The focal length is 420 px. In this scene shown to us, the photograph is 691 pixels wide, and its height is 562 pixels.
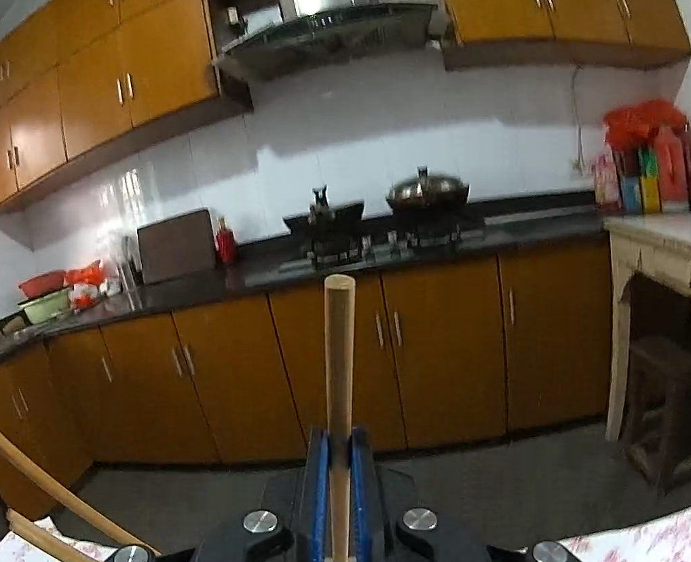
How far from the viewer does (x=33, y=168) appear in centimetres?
162.5

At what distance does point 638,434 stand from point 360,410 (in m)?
1.008

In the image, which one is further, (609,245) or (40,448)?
(40,448)

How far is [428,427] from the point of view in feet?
4.749

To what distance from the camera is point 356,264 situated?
4.495 feet

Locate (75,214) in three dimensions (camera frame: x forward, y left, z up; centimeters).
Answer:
(205.7, 156.1, 43.6)

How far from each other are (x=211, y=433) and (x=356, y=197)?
1.188m

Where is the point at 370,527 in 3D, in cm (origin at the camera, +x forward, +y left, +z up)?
(7.4, -0.5, -4.9)

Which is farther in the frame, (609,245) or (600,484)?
(609,245)

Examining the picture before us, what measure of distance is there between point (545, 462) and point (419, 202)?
1035 mm

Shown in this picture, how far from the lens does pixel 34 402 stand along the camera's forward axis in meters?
1.410

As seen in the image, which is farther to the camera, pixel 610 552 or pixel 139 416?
pixel 139 416

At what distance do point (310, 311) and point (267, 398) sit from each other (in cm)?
38.1

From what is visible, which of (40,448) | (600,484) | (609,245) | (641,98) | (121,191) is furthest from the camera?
(121,191)

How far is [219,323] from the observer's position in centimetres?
143.1

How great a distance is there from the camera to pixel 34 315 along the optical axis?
184.1cm

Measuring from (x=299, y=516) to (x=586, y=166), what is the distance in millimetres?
2059

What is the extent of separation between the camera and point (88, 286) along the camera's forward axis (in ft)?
6.431

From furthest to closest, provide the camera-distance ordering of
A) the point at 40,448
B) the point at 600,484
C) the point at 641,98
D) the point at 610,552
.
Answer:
the point at 641,98, the point at 40,448, the point at 600,484, the point at 610,552

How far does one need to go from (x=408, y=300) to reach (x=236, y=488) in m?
1.000

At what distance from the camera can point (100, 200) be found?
2.019 m

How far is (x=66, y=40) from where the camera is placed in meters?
1.454

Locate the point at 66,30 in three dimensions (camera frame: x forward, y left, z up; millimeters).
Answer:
(1440, 1334, 1290)
